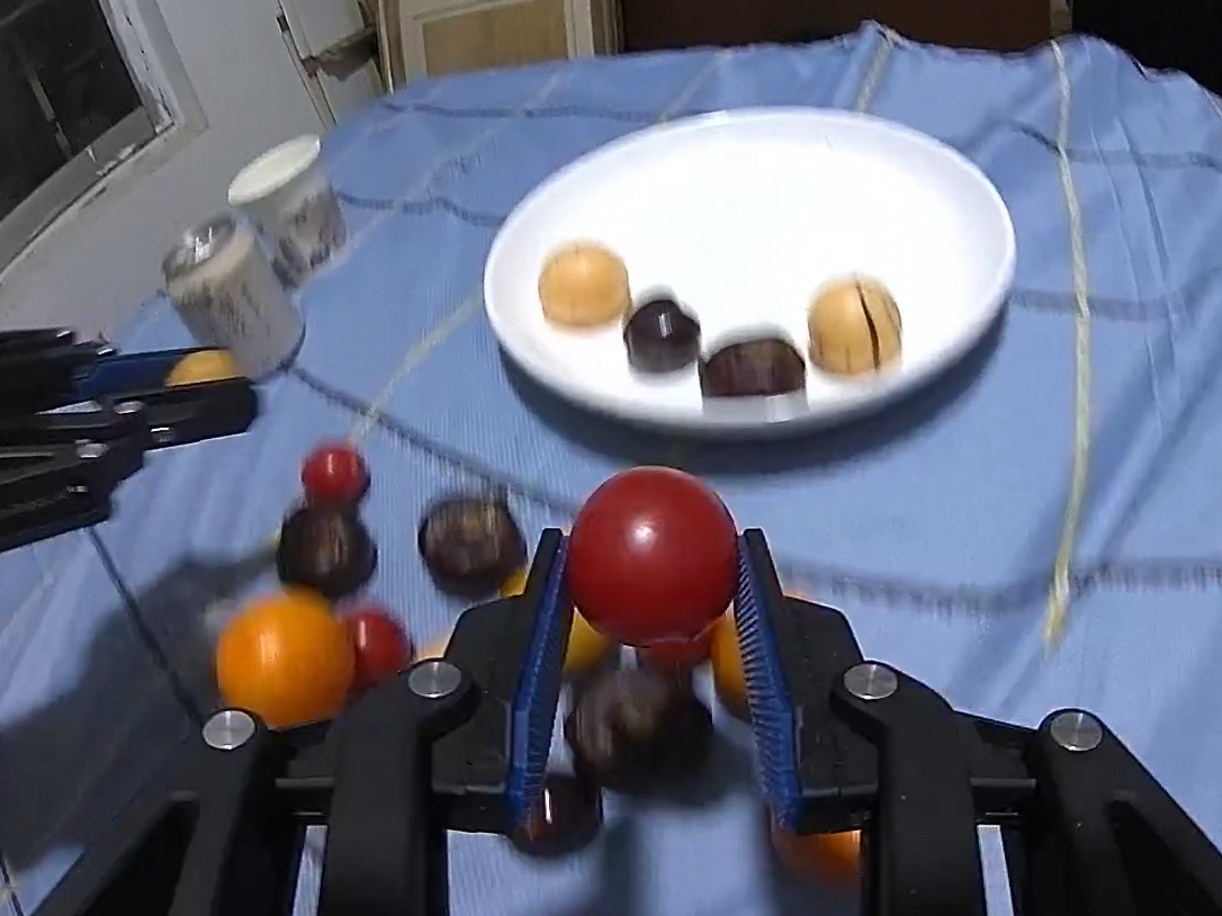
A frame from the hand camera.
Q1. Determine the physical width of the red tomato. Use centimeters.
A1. 2.8

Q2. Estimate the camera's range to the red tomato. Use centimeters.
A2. 10.8

